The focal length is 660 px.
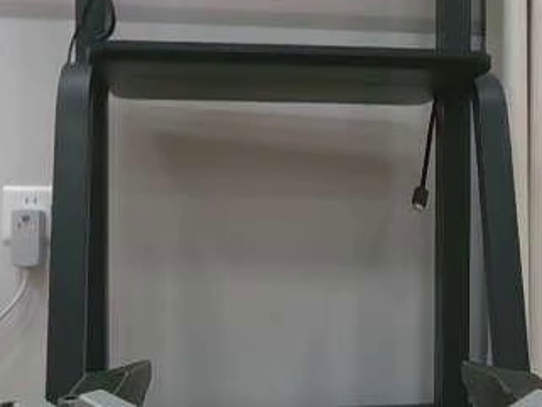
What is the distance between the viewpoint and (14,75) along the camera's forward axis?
1.016 meters

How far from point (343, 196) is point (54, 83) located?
489 mm

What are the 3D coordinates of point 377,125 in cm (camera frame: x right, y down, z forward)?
(17.6, -12.8, 110.2)

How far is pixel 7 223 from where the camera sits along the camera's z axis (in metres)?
1.011

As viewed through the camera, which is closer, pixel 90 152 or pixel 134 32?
pixel 90 152

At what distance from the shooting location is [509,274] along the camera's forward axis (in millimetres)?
800

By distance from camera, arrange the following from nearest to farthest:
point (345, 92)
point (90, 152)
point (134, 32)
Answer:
point (90, 152)
point (345, 92)
point (134, 32)

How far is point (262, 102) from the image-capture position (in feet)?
3.302

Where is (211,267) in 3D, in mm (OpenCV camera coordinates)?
(-95, 104, 1062)

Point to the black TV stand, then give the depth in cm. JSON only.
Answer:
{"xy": [286, 68], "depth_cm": 79.2}

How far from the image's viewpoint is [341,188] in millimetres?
1093

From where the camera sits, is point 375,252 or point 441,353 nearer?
point 441,353

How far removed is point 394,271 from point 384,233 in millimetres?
65

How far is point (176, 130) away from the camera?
1054mm

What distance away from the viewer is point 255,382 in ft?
3.510

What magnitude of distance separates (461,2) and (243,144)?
1.284 feet

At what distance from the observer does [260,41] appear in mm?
1074

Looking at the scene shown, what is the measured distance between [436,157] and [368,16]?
0.905 feet
